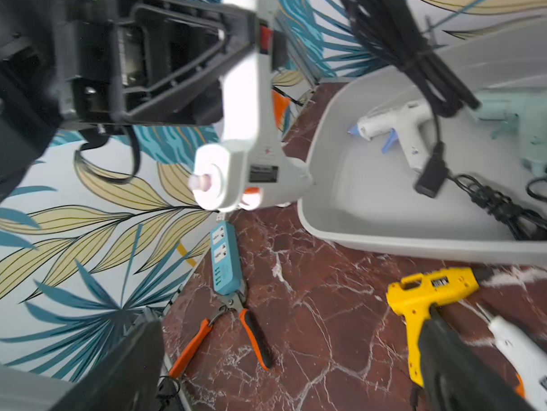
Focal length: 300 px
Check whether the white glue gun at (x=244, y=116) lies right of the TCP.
nope
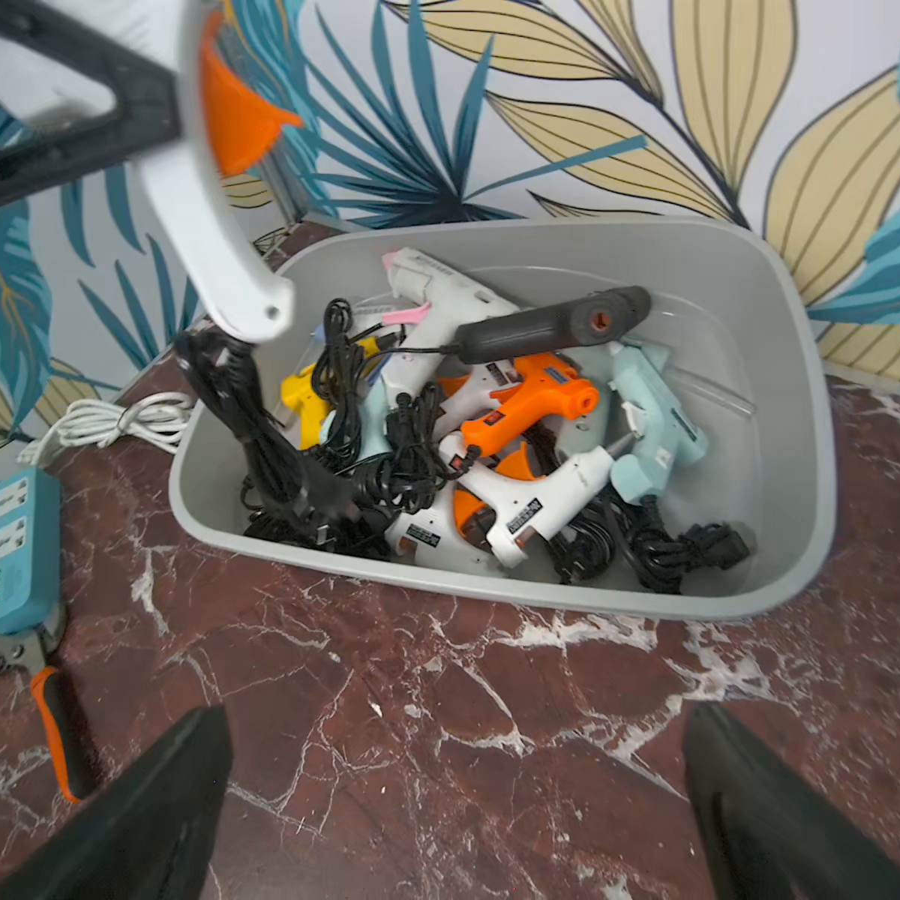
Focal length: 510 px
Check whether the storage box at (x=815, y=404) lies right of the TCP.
yep
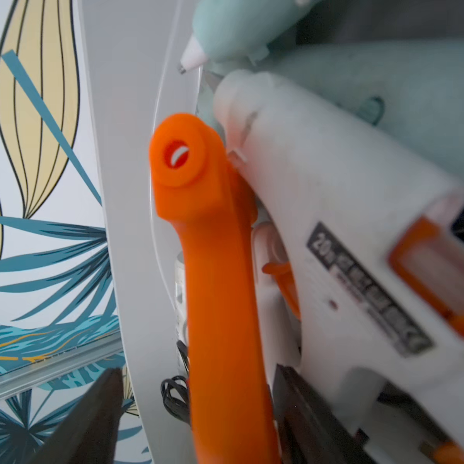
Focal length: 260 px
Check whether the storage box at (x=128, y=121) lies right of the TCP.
nope
